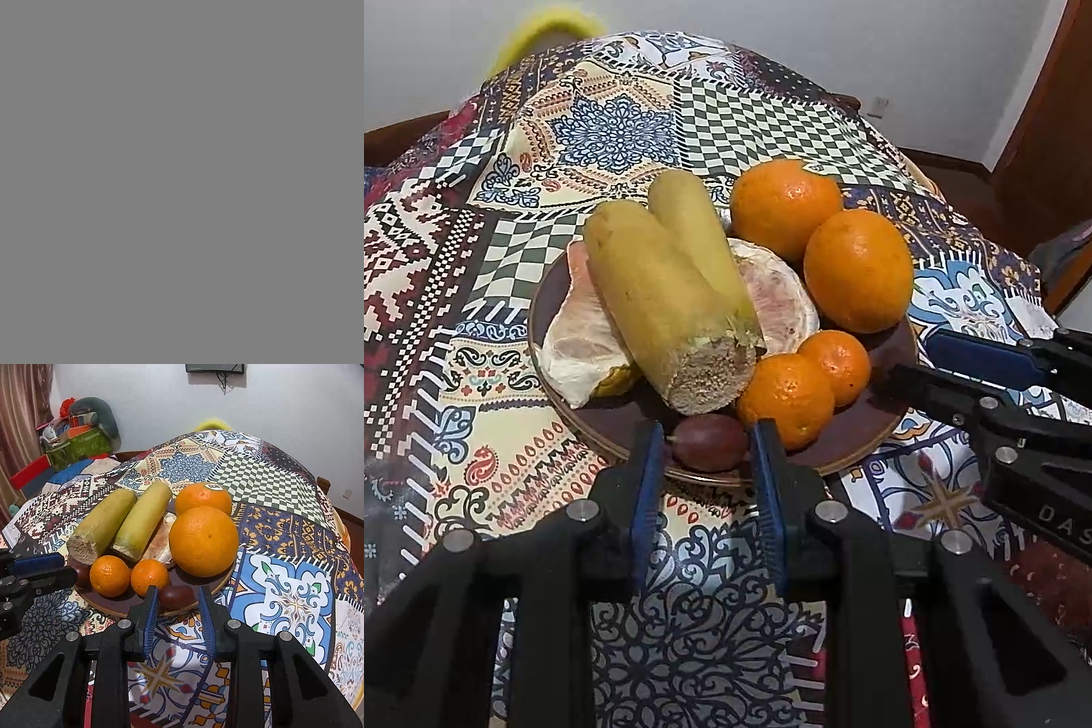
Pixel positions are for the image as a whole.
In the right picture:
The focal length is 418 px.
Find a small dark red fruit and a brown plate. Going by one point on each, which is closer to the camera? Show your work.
Small dark red fruit: pixel (710, 449), depth ≈ 13.4 cm
Brown plate: pixel (853, 433), depth ≈ 15.9 cm
Compare the depths: 13.4 < 15.9
Closer: small dark red fruit
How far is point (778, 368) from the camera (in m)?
0.145
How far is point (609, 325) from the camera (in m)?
0.166
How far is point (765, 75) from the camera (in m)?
0.484
